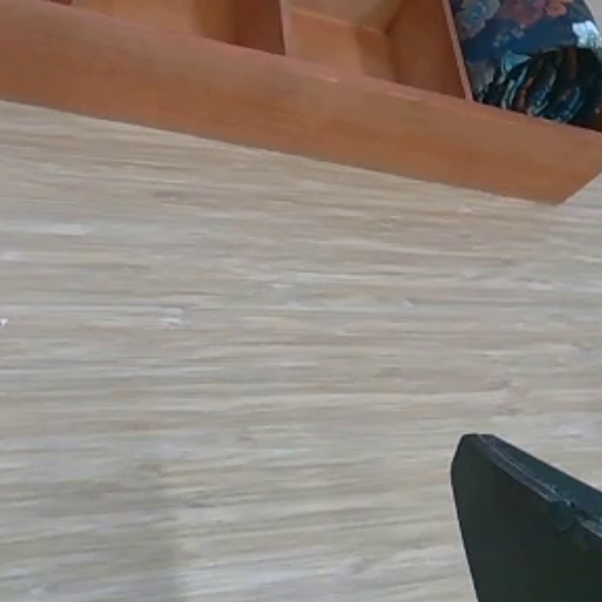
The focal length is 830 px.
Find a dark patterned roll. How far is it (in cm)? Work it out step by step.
Position in the image: (535, 55)
Endpoints: (462, 49), (592, 16)
Span in the image = √((592 − 462)² + (49 − 16)²) = 134 px
Real span ≈ 5.3 cm
Distance = focal length × real span ÷ span in the image = 830 × 5.3 ÷ 134 = 32.8 cm
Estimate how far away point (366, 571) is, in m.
0.295
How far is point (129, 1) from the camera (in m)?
0.359
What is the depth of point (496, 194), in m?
0.402
